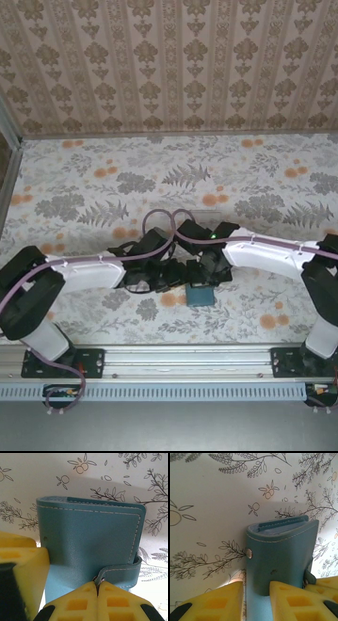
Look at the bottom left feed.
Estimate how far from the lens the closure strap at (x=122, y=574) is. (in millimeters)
Roughly 97 mm from the viewpoint.
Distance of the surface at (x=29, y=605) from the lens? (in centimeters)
Maybe 6.8 cm.
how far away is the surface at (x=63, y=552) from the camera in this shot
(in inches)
The camera is 3.6 in from the surface at (x=63, y=552).
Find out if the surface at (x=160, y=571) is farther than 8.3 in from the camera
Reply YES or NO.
NO.
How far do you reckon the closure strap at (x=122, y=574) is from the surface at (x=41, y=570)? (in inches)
It comes to 2.2 in.
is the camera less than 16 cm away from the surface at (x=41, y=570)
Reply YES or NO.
YES.
